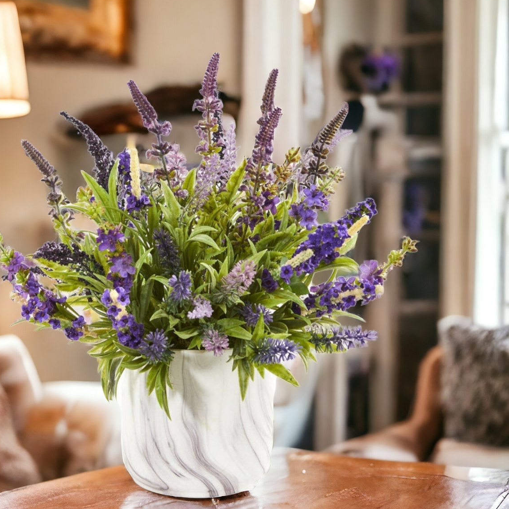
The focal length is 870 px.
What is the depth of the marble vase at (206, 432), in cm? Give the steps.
Edge pixels: (120, 423), (273, 423)
Real size ≈ 21.8 cm
Size in the image = 273 − 120 = 153 px
Distance = focal length × real size / size in the image = 870 × 21.8 / 153 = 124.0 cm
